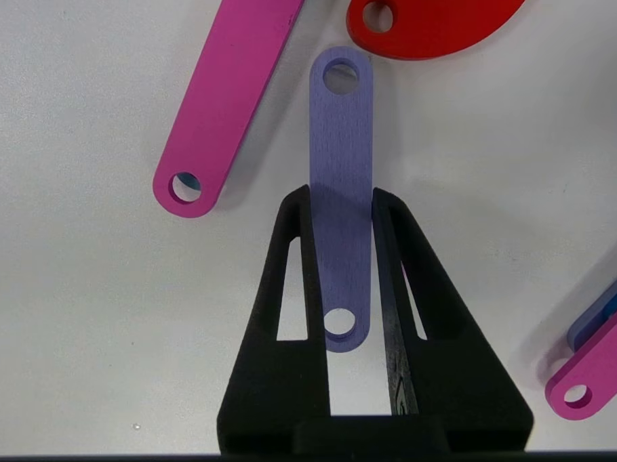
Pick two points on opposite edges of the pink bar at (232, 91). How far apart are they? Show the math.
Real size ~ 2.0 cm
Opposite edges: (193, 74), (258, 103)
Size in pixels = sqrt((258 - 193)**2 + (103 - 74)**2) = 71 px
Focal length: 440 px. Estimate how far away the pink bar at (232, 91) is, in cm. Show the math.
Distance from the camera = focal length * real size / size in pixels = 440 * 2.0 / 71 = 12.4 cm
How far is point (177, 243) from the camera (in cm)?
14.5
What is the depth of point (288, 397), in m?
0.070
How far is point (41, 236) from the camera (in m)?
0.144
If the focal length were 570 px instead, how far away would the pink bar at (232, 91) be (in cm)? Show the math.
Distance from the camera = focal length * real size / size in pixels = 570 * 2.0 / 71 = 16.1 cm
